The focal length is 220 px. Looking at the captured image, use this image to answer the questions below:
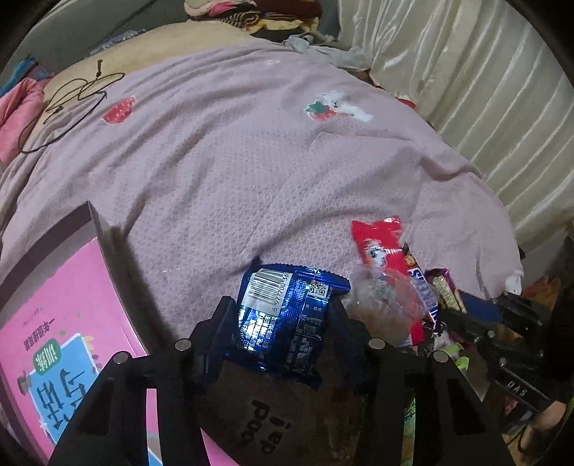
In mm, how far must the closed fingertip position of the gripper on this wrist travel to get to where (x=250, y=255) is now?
36

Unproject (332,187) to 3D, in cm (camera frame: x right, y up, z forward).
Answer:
(3.8, 4.4, 16.0)

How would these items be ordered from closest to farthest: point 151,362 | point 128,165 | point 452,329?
point 151,362, point 452,329, point 128,165

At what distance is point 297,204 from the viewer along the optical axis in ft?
0.512

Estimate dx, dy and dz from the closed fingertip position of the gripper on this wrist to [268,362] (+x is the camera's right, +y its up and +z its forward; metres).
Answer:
(-0.007, -0.026, -0.028)

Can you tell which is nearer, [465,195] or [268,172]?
[268,172]

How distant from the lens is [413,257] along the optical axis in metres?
0.152

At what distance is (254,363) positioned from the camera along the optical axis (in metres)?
0.103

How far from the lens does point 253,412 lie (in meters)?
0.101

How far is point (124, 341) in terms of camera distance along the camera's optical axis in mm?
102

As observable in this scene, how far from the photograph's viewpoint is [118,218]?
13.5 cm

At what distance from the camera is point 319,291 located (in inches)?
4.54

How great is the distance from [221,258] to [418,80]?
1450 mm

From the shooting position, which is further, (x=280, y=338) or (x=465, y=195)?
(x=465, y=195)

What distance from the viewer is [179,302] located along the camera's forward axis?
121mm

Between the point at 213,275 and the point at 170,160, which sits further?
the point at 170,160

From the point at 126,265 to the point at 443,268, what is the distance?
0.818ft

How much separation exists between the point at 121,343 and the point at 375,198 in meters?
0.209

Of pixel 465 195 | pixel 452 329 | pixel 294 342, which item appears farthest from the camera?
pixel 465 195

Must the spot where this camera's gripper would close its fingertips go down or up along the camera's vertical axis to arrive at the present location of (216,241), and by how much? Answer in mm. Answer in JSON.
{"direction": "up", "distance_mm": 37}

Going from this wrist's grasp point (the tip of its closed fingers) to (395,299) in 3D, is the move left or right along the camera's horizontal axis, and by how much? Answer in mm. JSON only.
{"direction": "right", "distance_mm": 65}

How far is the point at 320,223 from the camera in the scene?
154mm

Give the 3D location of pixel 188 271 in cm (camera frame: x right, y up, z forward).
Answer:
(-5.9, -1.7, 13.0)

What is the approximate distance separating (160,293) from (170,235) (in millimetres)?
40

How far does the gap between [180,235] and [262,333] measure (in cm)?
8.4

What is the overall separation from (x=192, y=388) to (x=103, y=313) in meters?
0.098

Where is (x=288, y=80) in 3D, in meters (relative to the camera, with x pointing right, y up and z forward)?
(0.009, 0.236, 0.253)
